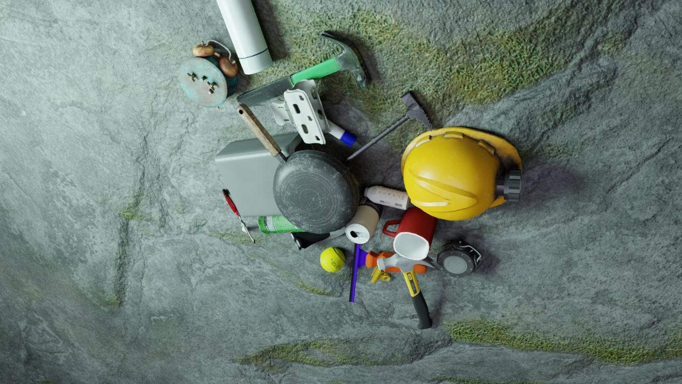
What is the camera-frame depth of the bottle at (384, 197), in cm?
114.2
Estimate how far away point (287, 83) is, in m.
1.040
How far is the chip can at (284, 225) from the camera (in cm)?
124.6
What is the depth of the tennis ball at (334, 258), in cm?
129.9
